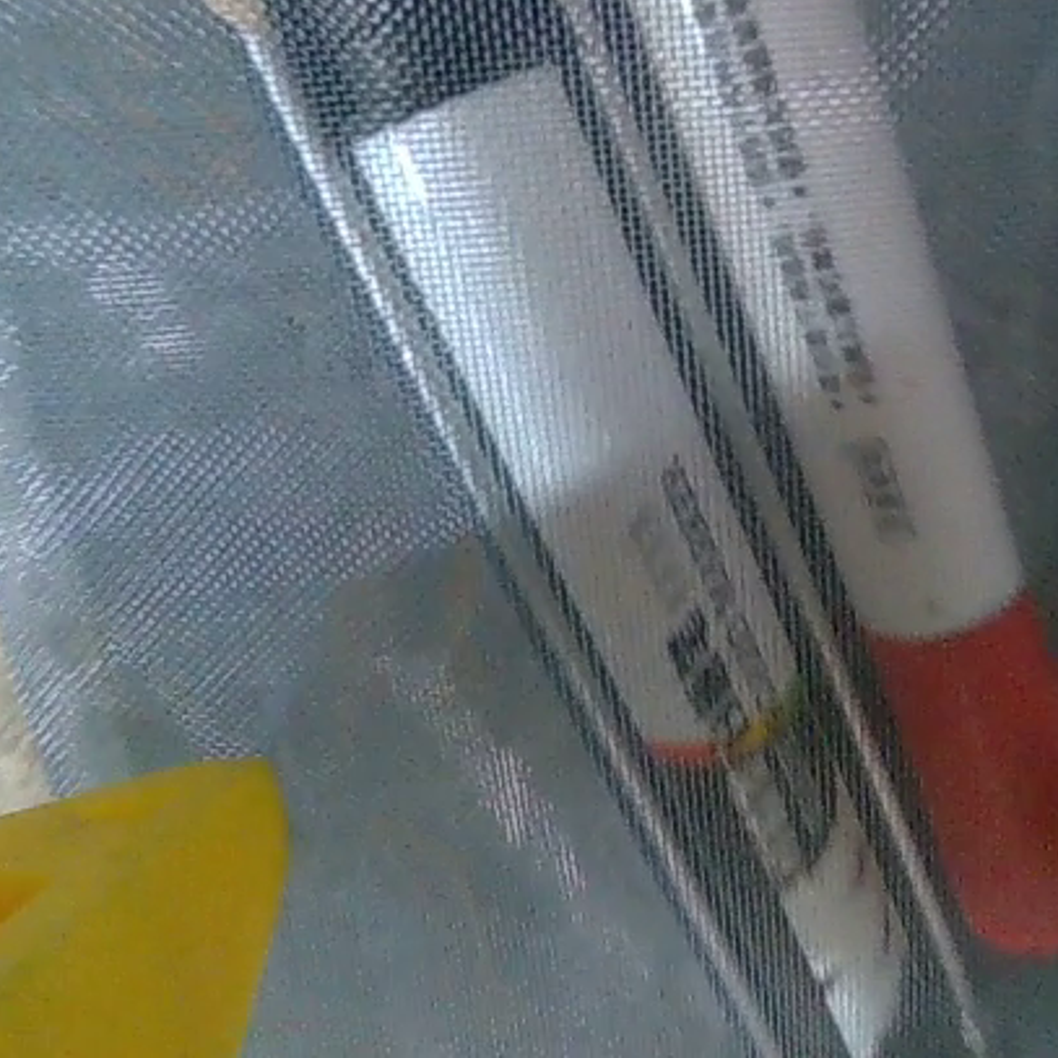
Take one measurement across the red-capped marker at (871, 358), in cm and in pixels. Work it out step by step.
Real span ≈ 1.6 cm
Opposite edges: (777, 393), (950, 329)
Apparent span = √((950 - 777)² + (393 - 329)²) = 184 px
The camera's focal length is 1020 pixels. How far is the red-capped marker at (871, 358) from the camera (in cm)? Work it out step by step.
Depth = focal length × real span / apparent span = 1020 × 1.6 / 184 = 8.9 cm
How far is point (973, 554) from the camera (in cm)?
9.1
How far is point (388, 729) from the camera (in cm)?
10.1
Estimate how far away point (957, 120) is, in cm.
8.9
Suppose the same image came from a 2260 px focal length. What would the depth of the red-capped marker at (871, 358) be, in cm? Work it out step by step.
Depth = focal length × real span / apparent span = 2260 × 1.6 / 184 = 19.7 cm
